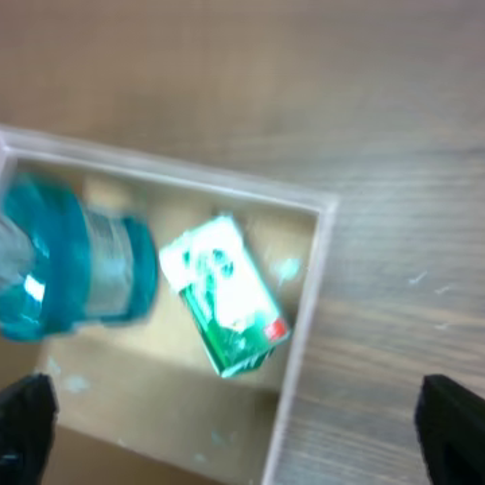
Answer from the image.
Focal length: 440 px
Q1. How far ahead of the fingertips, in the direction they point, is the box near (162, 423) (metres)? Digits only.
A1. 0.155

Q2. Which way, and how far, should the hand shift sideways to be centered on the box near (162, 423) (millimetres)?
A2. left by 48

